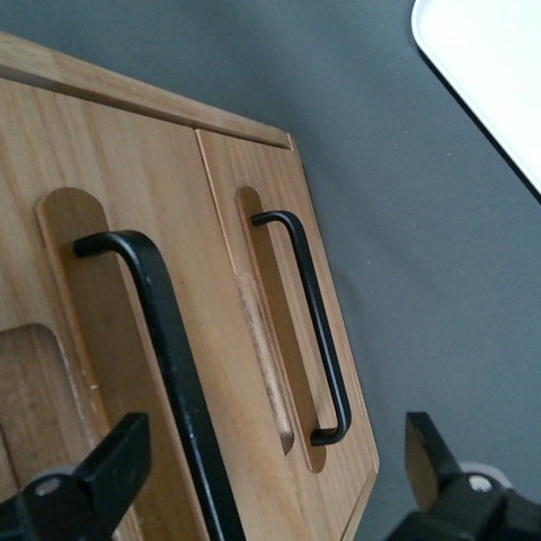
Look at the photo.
the thick black bar @ (324, 436) horizontal side vs hand	right
the thick black bar @ (324, 436) range from camera	30.5 cm
